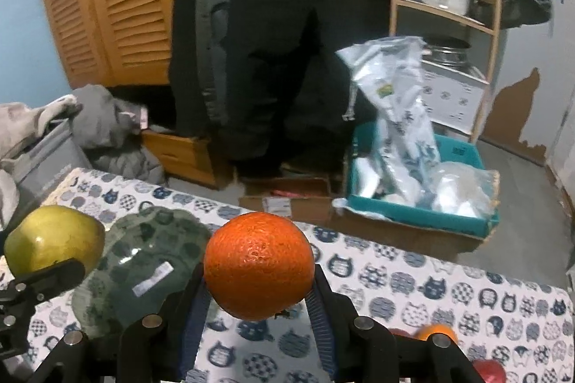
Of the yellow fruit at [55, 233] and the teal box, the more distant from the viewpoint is the teal box.
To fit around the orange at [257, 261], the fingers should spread 4.2 cm.
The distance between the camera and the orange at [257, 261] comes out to 9.1 cm.
